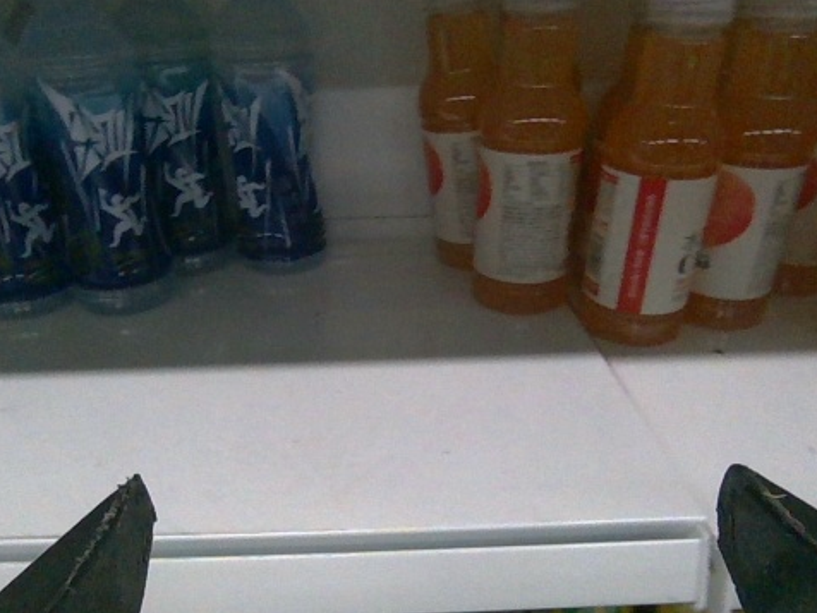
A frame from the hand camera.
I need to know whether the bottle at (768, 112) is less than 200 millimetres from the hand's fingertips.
No
